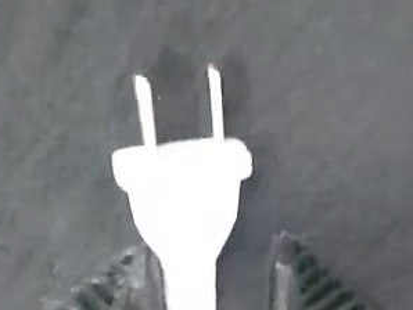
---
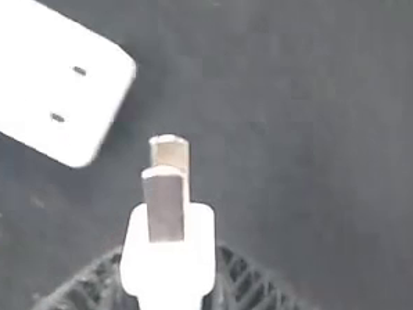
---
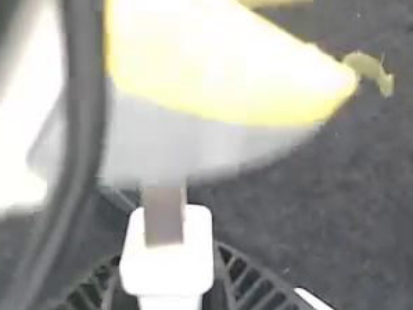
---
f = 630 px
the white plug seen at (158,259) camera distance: 0.11 m.
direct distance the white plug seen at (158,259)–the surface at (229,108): 0.04 m.
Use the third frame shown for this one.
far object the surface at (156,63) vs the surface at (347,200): The surface at (347,200).
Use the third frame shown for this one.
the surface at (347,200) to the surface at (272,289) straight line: 0.10 m.
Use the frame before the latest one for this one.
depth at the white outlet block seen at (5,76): 0.14 m.
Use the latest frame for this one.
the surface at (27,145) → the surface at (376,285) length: 0.14 m.
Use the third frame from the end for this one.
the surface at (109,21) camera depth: 0.11 m.
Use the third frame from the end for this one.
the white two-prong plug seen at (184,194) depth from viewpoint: 0.11 m.
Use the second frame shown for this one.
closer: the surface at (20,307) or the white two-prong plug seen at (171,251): The white two-prong plug seen at (171,251).
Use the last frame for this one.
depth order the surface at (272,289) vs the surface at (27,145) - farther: The surface at (272,289).
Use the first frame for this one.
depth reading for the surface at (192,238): 0.11 m.
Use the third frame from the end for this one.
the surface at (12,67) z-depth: 0.11 m.
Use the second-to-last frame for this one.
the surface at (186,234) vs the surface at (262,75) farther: The surface at (262,75).
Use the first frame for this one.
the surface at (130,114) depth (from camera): 0.12 m.
